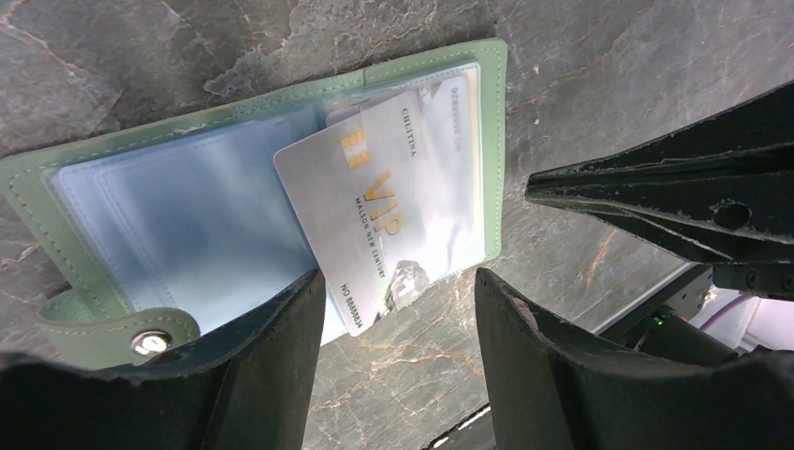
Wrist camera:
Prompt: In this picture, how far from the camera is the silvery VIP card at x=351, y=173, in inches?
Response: It's 5.5 inches away.

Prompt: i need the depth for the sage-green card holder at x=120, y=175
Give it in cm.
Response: About 11.3 centimetres from the camera.

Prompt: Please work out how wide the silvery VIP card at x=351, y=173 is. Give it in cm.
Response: I'd put it at 5.2 centimetres.

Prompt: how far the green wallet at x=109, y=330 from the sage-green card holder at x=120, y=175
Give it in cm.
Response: Roughly 4.3 centimetres.

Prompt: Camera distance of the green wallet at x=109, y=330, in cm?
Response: 11.1 centimetres or so.

